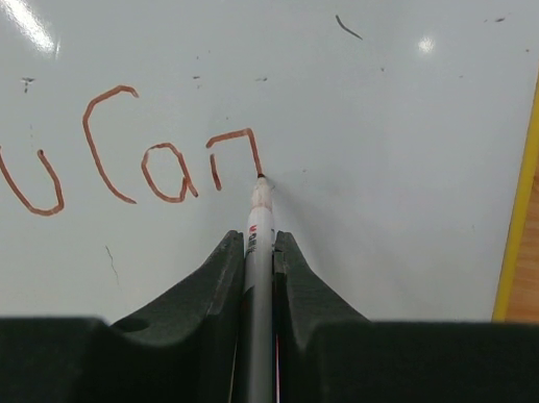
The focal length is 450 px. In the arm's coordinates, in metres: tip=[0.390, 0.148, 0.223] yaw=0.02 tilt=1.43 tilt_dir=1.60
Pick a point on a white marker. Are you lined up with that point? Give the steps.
White marker: at (260, 210)
Spot straight below the gripper: (298, 363)
Gap right in the picture ≈ -0.002 m
Gap up in the picture ≈ 0.015 m
Picture right, in the arm's axes = (cos(yaw), sin(yaw)) = (cos(0.02), sin(0.02)) = (1.000, 0.020)
Picture up, in the arm's axes = (-sin(yaw), cos(yaw)) = (-0.020, 1.000)
Move = gap right · picture right + gap up · picture up = -0.002 · (1.000, 0.020) + 0.015 · (-0.020, 1.000) = (-0.002, 0.015) m
Target = tip + move = (0.390, 0.148) + (-0.002, 0.015) = (0.388, 0.163) m
Length of the move = √((-0.002)² + 0.015²) = 0.015 m
Lined up (within 0.02 m)? 0.015 < 0.02, so yes
